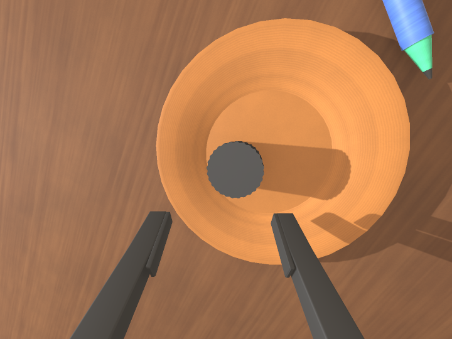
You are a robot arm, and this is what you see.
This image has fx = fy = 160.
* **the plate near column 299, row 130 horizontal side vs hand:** right
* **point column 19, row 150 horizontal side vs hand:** left
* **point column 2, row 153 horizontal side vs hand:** left
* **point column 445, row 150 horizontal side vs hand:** right
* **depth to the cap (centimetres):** 10.5
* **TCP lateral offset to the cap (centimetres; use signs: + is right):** +0.9
